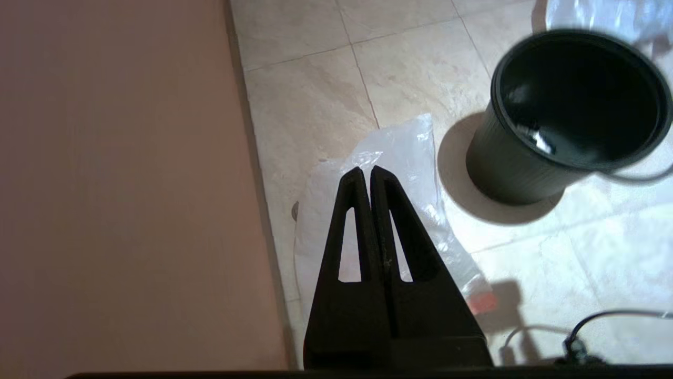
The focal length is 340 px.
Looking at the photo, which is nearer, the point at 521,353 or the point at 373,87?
the point at 521,353

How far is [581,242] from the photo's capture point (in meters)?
0.698

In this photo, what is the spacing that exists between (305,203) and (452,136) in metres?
0.414

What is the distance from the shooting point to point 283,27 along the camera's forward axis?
38.12 inches

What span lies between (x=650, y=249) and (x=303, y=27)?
0.967 metres

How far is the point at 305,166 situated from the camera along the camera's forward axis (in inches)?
31.75

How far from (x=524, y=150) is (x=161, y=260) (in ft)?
1.602

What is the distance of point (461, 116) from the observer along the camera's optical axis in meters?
0.832

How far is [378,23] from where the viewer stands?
0.947 m

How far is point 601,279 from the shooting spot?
67.2cm

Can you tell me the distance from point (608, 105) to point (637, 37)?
356 mm

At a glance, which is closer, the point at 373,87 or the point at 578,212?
the point at 578,212

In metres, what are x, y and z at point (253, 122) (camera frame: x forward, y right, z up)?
(0.859, -0.201, 0.180)

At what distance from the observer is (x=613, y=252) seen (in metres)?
0.686

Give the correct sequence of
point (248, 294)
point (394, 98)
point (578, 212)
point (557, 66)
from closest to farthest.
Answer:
point (248, 294), point (557, 66), point (578, 212), point (394, 98)

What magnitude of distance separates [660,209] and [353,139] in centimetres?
66.4

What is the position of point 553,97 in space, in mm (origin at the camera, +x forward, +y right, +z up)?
(670, 431, 192)

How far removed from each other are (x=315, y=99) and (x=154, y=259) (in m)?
0.648

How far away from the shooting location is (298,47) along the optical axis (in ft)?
3.090

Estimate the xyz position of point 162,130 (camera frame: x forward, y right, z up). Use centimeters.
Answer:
(37.6, -18.8, 7.0)

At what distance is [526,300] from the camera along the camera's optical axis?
0.673 m

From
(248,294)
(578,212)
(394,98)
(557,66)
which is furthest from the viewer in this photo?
(394,98)

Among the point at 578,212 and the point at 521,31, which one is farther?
the point at 521,31
